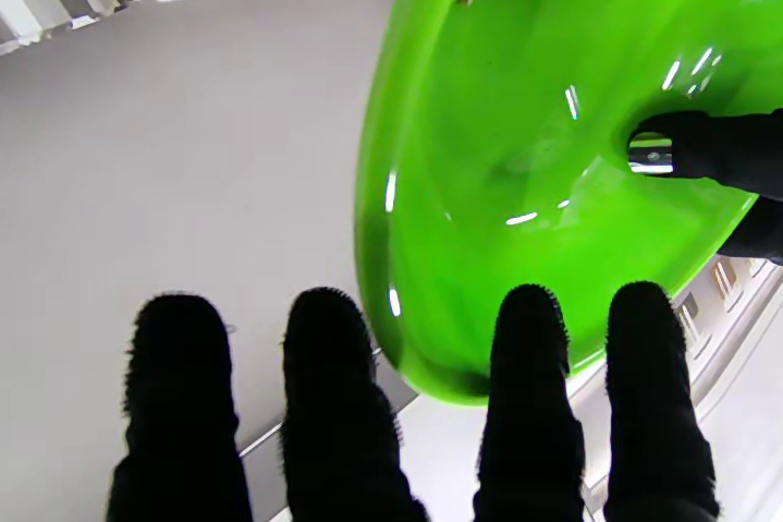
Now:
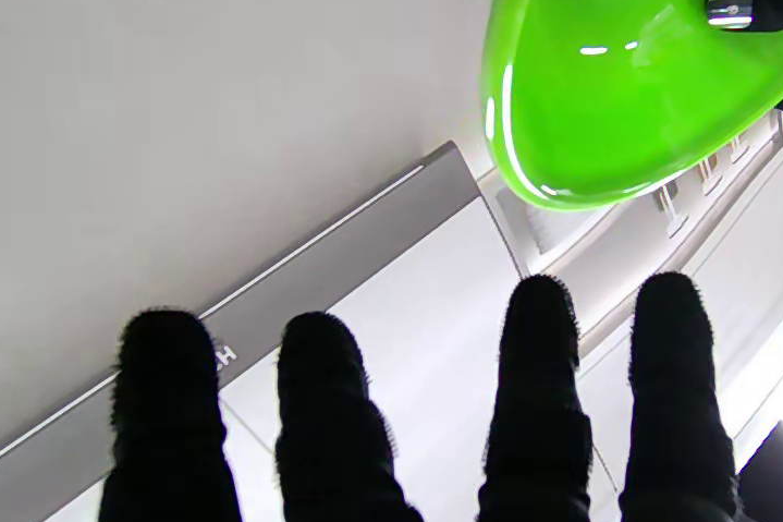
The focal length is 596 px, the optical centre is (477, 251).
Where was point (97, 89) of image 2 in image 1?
[122, 256]
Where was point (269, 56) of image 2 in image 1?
[288, 212]
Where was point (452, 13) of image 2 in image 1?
hidden
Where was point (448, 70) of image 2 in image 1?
hidden
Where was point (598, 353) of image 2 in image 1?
hidden
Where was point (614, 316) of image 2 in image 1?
hidden
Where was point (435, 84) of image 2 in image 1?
hidden
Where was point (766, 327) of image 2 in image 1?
out of view
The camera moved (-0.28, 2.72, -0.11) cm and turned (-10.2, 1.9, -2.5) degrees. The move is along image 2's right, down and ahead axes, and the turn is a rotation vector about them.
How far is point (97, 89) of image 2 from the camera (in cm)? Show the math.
Match in image 1: (122, 256)
Lens distortion: small
Corrected for the turn = (122, 256) rotated by (10.2, -1.9, 2.5) degrees = (91, 131)
Disparity in y = 131 - 89 = 42 px
Pixels from centre = 131 - 251 = -120 px
Depth = (focal length * move down - pixels from centre * move ahead) / disparity = (596 * 2.72 - (-120) * (-0.11)) / 42 = (1621.12 - 13.2) / 42 = 1607.92 / 42 = 38.3 cm
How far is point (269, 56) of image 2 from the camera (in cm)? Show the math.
Match in image 1: (288, 212)
Lens distortion: small
Corrected for the turn = (288, 212) rotated by (10.2, -1.9, 2.5) degrees = (264, 93)
Disparity in y = 93 - 56 = 37 px
Pixels from centre = 93 - 251 = -158 px
Depth = (focal length * move down - pixels from centre * move ahead) / disparity = (596 * 2.72 - (-158) * (-0.11)) / 37 = (1621.12 - 17.38) / 37 = 1603.74 / 37 = 43.3 cm
